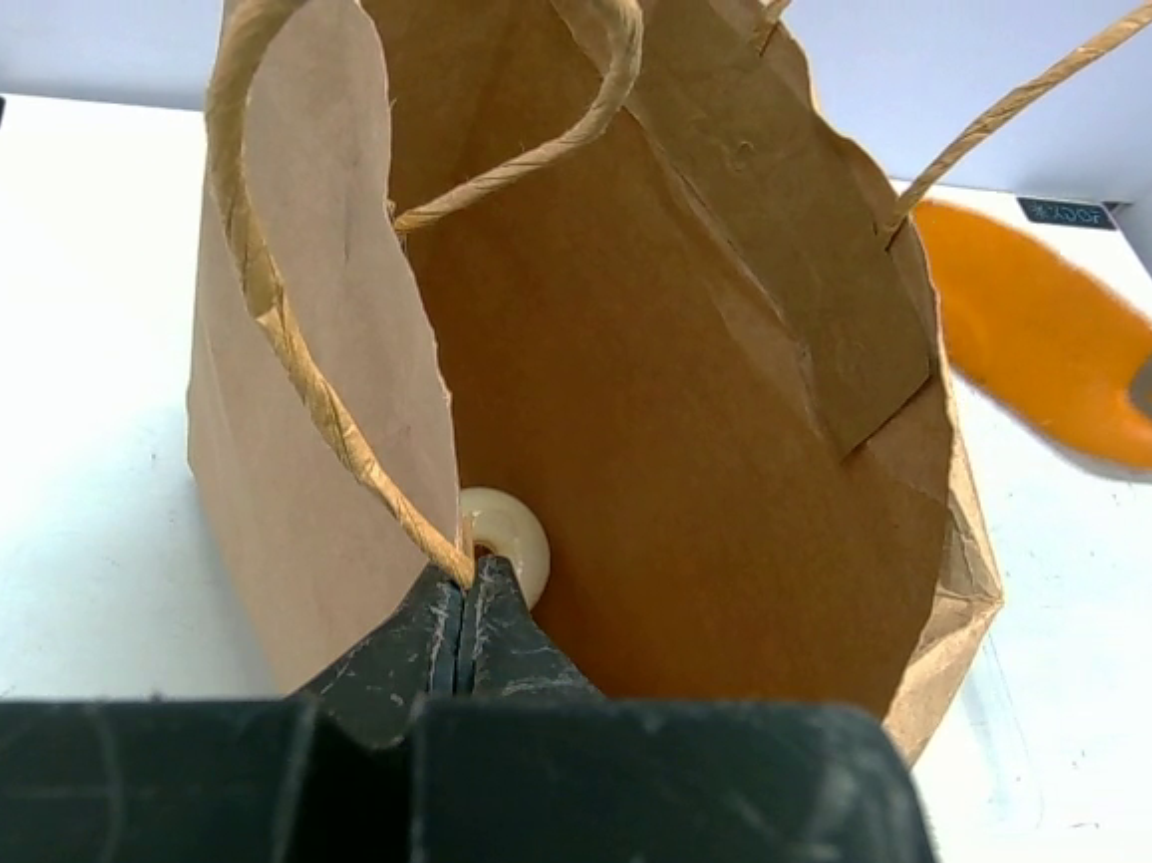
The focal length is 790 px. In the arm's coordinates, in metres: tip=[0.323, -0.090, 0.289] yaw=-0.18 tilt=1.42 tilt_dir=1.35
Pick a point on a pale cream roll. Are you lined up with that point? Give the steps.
Pale cream roll: at (515, 541)
Spot straight below the gripper: (360, 796)
Gap right in the picture ≈ 0.056 m
Gap up in the picture ≈ 0.102 m
Picture right, in the arm's axes = (cos(yaw), sin(yaw)) = (cos(-0.18), sin(-0.18)) = (0.984, -0.179)
Picture up, in the arm's axes = (-sin(yaw), cos(yaw)) = (0.179, 0.984)
Move = gap right × picture right + gap up × picture up = 0.056 × (0.984, -0.179) + 0.102 × (0.179, 0.984) = (0.073, 0.090) m
New position = tip + move = (0.323, -0.090) + (0.073, 0.090) = (0.396, 0.000) m
Length of the move = √(0.073² + 0.090²) = 0.116 m
Lined up (within 0.02 m)? 0.116 ≥ 0.02, so no
